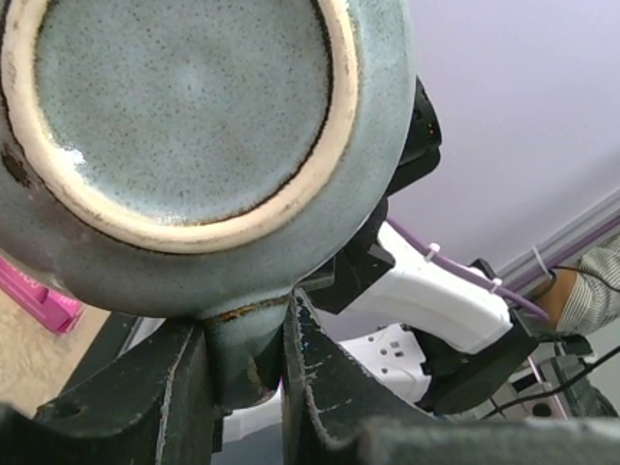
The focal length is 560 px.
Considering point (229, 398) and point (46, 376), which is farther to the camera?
point (46, 376)

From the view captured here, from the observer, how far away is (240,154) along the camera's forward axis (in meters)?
0.08

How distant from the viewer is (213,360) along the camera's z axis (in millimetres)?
110

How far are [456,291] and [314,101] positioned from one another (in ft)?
1.28

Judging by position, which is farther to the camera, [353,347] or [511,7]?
[511,7]

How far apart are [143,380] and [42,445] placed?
0.04 metres

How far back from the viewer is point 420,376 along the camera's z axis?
1.693 ft

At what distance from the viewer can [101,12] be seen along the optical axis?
2.95 inches

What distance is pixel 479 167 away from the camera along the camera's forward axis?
712 millimetres

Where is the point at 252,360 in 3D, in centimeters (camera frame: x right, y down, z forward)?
(-1.1, 2.5, 11.0)

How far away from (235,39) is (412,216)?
677 mm

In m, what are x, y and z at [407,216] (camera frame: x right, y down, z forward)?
(0.127, -0.021, 0.741)

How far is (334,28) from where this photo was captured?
3.23 inches

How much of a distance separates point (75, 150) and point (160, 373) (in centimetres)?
3.7

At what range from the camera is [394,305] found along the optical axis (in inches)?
16.93

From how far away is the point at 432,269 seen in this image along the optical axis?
0.44 m

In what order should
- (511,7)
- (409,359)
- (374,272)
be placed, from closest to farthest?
(374,272) < (409,359) < (511,7)

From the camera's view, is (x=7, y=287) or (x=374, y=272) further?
(x=7, y=287)

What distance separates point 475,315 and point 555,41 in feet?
1.21

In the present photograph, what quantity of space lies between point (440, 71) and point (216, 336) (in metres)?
0.62

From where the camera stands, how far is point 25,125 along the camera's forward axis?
7.7 cm

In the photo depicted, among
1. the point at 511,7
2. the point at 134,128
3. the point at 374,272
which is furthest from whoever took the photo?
the point at 511,7

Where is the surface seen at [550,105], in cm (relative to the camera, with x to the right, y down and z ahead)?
(28.8, -15.2, 67.8)
